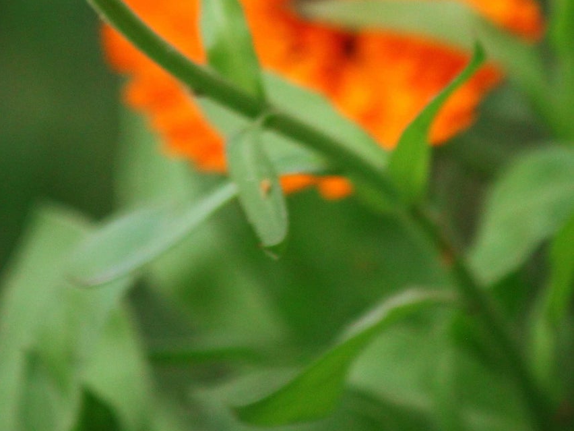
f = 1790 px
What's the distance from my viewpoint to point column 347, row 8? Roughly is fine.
0.25 meters.

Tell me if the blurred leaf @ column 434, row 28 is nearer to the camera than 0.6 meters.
Yep.

